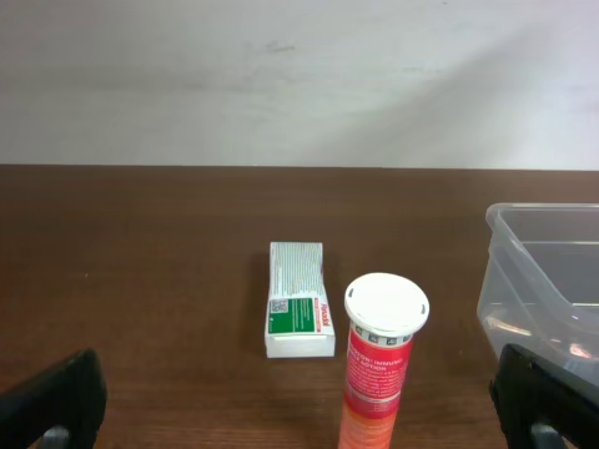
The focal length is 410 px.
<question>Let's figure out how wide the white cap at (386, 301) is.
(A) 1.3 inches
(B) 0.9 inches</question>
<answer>A</answer>
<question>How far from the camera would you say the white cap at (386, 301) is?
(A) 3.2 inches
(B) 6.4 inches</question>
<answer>B</answer>
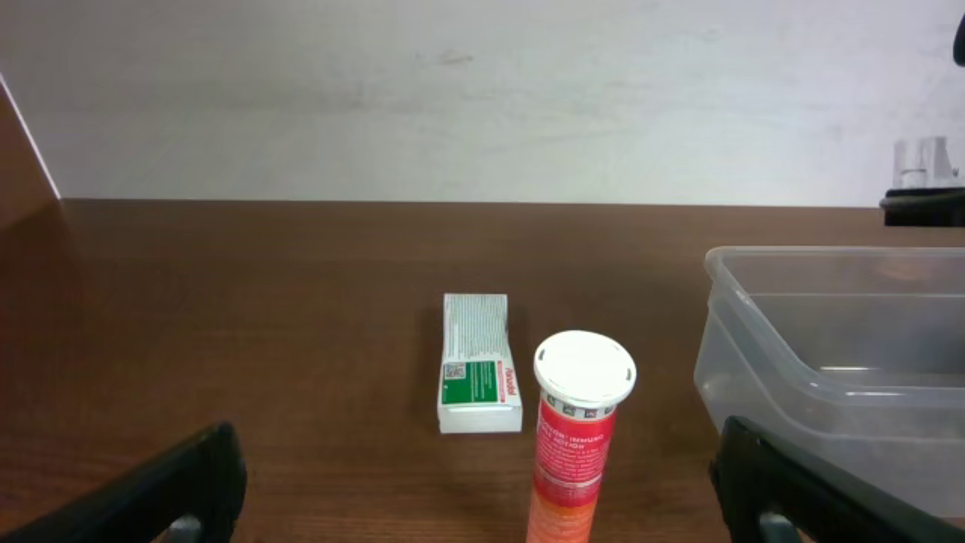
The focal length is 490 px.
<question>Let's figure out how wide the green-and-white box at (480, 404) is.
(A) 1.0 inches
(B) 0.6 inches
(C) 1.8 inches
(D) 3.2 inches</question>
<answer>C</answer>
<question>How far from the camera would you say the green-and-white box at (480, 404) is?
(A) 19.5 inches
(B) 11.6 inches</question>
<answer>B</answer>
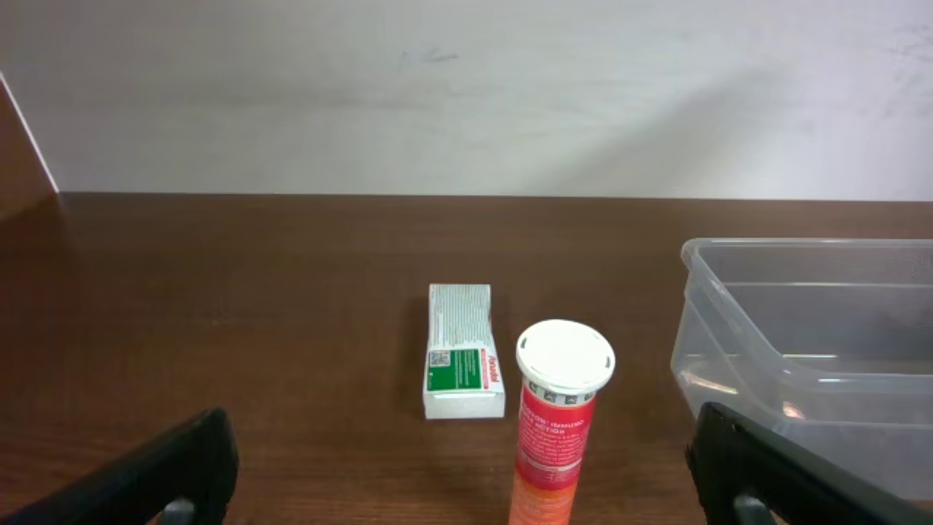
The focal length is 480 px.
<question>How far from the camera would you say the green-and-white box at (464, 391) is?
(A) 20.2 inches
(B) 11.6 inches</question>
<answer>B</answer>
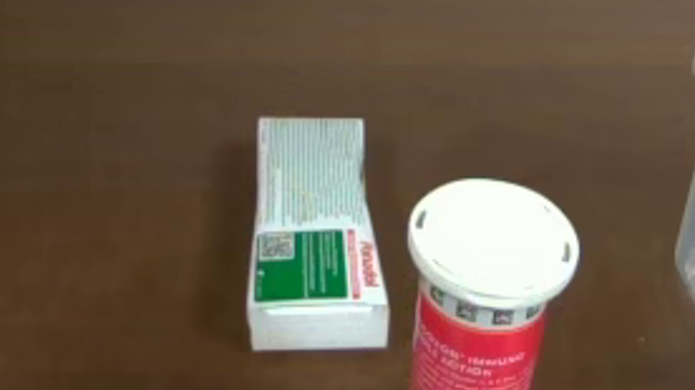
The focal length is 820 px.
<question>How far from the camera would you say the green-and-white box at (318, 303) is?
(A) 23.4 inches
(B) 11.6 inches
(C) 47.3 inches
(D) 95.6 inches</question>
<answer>B</answer>
